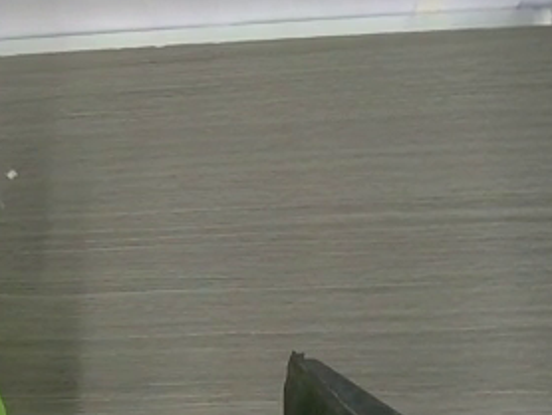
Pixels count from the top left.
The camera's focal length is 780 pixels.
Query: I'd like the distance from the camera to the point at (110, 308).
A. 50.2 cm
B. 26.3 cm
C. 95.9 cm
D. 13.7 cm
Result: A
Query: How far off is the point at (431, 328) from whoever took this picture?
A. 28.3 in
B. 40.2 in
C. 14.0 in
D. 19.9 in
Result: D
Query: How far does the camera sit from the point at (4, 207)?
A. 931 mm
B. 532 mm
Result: B
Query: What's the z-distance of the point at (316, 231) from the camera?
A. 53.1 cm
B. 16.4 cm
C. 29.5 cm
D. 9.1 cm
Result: A
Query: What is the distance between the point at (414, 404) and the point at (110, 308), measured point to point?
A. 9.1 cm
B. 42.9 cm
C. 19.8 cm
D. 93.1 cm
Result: C
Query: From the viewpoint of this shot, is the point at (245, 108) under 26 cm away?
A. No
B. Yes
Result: A
